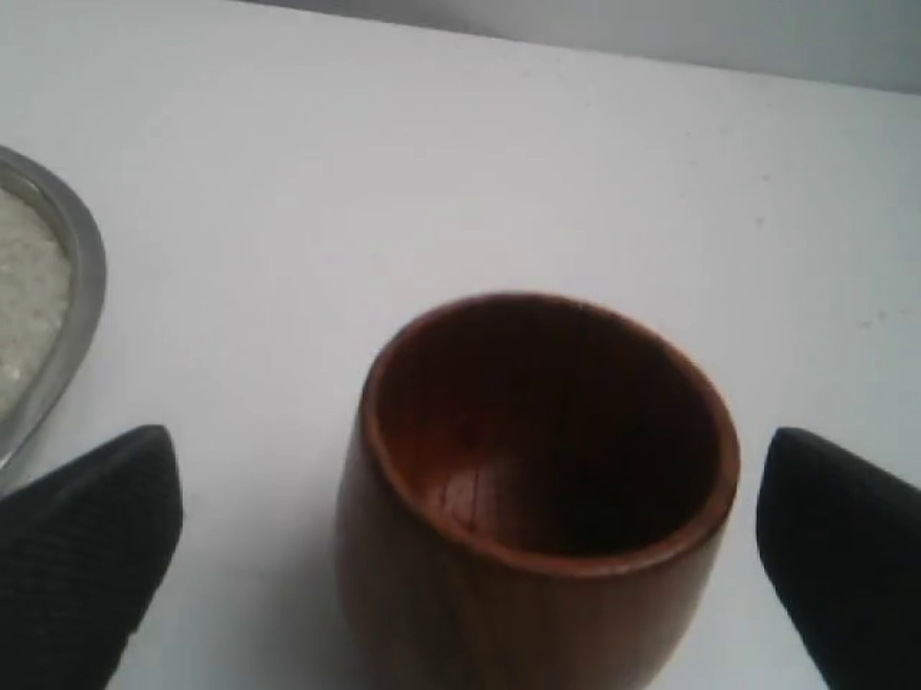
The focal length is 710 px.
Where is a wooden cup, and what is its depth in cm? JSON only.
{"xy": [541, 475], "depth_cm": 16.9}
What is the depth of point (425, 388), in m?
0.15
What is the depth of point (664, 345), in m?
0.14
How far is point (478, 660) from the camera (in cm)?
11.1
